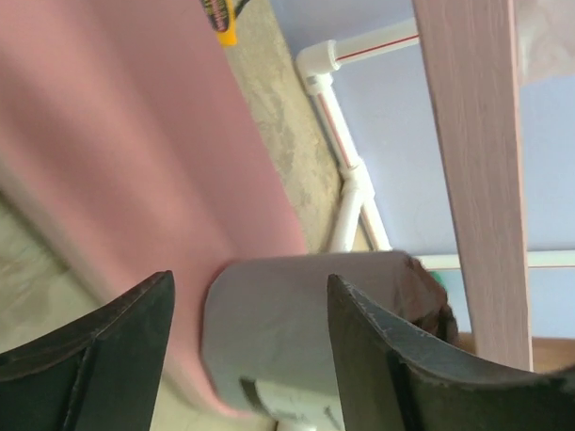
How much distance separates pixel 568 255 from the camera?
0.583 meters

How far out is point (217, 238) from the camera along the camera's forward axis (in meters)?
0.269

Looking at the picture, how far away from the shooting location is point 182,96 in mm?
250

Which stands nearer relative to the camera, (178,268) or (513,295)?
(513,295)

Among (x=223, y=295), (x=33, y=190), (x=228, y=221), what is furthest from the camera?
(x=228, y=221)

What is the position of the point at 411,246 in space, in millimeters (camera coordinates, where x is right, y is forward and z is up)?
(202, 674, -50)

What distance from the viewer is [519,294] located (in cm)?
10.8

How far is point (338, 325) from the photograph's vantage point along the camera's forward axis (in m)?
0.124

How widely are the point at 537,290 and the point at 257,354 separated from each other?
0.614 meters

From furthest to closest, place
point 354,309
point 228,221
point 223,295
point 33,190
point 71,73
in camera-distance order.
1. point 228,221
2. point 223,295
3. point 71,73
4. point 33,190
5. point 354,309

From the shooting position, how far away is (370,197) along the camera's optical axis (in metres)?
0.598

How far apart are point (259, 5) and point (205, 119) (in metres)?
0.200

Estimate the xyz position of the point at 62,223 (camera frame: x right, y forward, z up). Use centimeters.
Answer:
(-9.9, 17.4, -0.4)

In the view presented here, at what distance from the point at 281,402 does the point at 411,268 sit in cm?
10.1

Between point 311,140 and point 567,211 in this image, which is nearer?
point 311,140

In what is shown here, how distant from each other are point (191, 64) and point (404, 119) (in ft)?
1.060

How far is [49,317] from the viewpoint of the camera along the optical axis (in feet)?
0.616

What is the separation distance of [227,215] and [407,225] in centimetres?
42.7

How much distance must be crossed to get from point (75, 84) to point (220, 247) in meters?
0.131

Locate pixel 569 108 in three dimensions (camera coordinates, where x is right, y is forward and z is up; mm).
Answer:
(305, 448, 115)

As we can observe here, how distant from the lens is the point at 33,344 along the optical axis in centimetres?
8.0

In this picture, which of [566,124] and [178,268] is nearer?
[178,268]

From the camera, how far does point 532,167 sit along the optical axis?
0.514 m
